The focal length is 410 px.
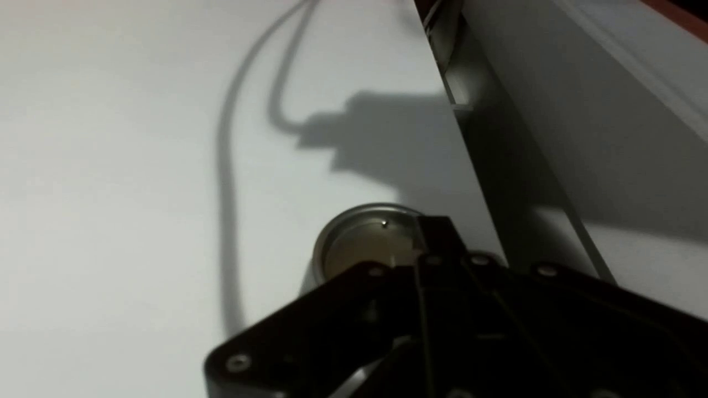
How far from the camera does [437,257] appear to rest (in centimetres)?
13.0

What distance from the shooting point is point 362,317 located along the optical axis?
0.370 feet

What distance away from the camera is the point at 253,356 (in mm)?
87

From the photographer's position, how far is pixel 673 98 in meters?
0.266

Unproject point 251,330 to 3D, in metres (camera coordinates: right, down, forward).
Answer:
(-0.025, 0.031, 0.095)

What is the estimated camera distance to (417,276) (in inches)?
4.71

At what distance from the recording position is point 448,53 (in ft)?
2.370

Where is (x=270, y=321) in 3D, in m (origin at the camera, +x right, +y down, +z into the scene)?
(-0.021, 0.029, 0.098)

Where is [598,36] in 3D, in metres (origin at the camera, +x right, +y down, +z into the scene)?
(0.196, -0.133, 0.329)

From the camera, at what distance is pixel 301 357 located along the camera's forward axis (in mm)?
88

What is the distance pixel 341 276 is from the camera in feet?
0.386

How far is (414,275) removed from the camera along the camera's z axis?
12.5cm
